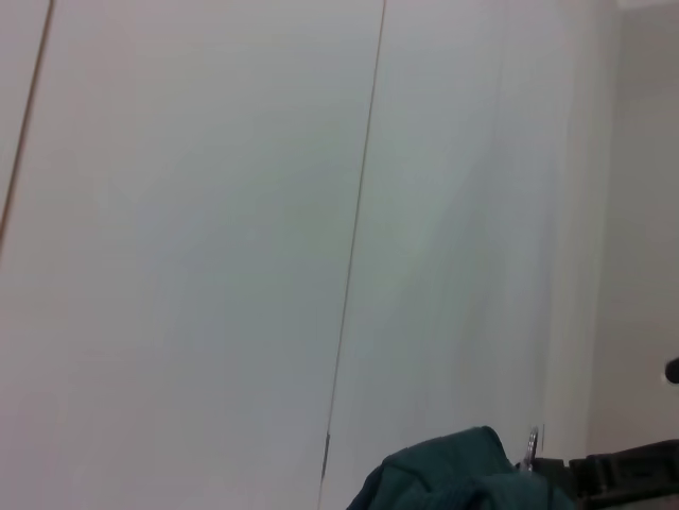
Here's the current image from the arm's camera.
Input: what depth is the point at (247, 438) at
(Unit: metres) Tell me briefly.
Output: Relative to the camera, the point at (247, 438) sits at a depth of 0.584 metres.
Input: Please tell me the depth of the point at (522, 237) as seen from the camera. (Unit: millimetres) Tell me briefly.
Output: In camera coordinates, the point at (522, 237) has a depth of 1148 millimetres.
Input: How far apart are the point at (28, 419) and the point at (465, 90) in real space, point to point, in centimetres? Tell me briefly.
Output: The point at (28, 419) and the point at (465, 90) are 73.8 centimetres apart.
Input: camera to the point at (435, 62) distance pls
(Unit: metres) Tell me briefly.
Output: In this image, the depth of the point at (435, 62) is roughly 0.863 metres.
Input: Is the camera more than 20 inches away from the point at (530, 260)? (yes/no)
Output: yes
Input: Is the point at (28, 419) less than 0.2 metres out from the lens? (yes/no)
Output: no
